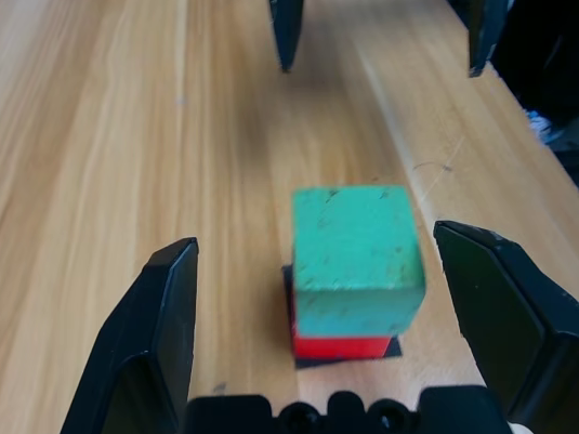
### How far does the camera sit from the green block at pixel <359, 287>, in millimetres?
Maybe 132 mm.

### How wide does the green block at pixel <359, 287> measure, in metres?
0.041 m, roughly.

